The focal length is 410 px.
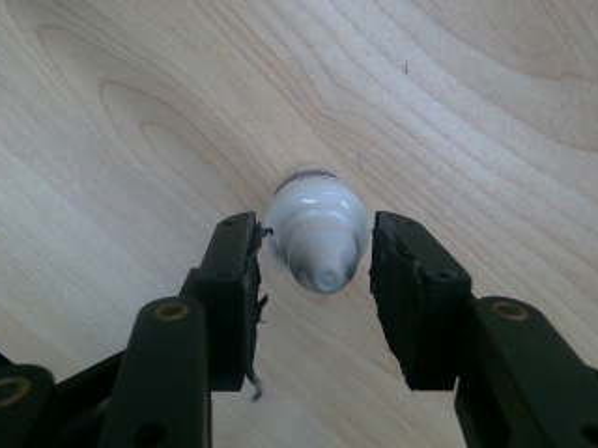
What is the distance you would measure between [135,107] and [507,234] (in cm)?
15.6

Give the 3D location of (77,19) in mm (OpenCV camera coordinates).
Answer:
(-83, -76, 147)

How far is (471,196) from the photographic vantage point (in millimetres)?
162

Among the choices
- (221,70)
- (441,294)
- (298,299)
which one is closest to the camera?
(441,294)

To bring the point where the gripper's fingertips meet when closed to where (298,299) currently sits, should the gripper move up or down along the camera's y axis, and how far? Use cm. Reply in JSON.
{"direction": "down", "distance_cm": 2.6}

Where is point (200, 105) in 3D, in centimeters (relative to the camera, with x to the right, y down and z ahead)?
(-3.8, -4.6, 15.4)

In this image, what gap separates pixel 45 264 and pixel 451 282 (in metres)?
0.17

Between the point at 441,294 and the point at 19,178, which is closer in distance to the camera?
the point at 441,294

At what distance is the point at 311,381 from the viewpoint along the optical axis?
18.3 centimetres

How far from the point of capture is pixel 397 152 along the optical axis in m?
0.16

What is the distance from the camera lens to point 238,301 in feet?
0.24

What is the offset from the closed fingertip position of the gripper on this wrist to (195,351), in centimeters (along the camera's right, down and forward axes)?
(-2.0, 1.3, -5.2)

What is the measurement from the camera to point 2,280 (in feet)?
0.57

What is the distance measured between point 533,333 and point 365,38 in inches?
4.69

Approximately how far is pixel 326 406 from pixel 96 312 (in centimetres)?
11.2

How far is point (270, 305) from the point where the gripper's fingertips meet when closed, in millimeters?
70

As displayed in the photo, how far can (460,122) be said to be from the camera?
155 mm

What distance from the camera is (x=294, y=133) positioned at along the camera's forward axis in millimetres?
157

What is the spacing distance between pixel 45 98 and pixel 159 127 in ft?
0.15

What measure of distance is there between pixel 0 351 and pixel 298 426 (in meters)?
0.14

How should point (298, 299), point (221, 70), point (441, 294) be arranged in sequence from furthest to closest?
1. point (298, 299)
2. point (221, 70)
3. point (441, 294)

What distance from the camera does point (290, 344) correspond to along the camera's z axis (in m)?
0.18

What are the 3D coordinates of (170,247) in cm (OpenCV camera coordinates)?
(-5.4, 1.0, 16.8)

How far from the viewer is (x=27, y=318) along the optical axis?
0.580ft

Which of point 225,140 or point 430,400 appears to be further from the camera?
point 430,400

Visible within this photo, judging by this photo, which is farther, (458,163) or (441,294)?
(458,163)

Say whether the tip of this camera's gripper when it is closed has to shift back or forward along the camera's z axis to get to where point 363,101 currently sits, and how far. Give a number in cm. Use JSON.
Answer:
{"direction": "forward", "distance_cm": 4.1}
